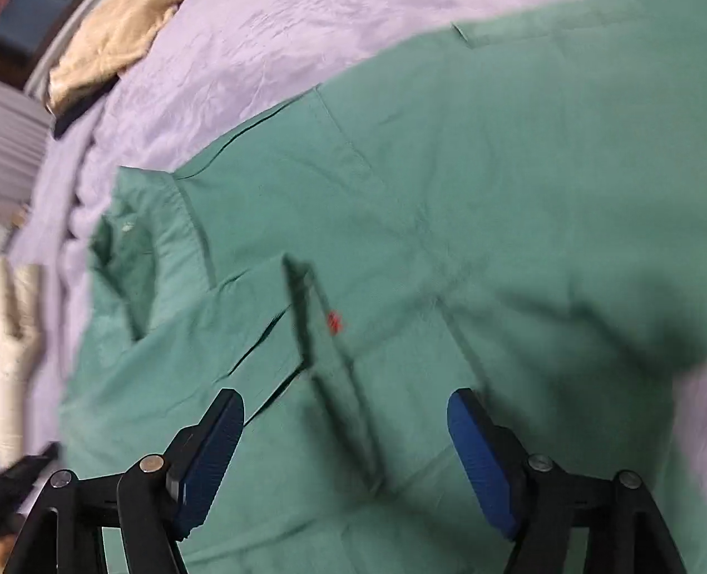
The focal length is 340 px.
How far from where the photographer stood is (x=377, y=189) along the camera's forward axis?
17.5 centimetres

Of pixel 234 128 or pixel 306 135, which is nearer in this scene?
pixel 306 135

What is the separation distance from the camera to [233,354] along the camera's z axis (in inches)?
7.71

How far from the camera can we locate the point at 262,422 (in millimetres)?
174

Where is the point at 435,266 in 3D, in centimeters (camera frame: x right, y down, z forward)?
(3.8, -0.9, 15.3)

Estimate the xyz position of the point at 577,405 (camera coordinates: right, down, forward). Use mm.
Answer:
(88, 45, 107)

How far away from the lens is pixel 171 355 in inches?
8.82

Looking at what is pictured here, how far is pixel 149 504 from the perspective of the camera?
0.174 feet

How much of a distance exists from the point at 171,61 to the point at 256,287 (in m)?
0.512

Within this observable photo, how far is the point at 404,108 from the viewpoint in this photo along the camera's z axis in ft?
0.570

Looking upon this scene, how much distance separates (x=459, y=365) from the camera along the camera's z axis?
0.450 ft

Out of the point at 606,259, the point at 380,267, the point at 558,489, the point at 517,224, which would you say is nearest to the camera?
the point at 558,489

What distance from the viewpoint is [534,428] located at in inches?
4.46

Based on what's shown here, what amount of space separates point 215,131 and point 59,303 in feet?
1.261

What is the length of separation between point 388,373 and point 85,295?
1.296 feet

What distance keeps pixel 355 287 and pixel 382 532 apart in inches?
4.79

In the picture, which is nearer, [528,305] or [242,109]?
[528,305]

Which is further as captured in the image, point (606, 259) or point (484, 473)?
point (606, 259)

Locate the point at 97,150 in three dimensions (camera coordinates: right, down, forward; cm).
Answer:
(-47.8, -26.9, 47.5)

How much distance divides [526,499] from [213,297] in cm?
20.6

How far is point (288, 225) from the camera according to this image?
0.648ft

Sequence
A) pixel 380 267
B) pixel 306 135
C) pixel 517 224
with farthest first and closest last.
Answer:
1. pixel 306 135
2. pixel 380 267
3. pixel 517 224

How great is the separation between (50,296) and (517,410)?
0.611 m
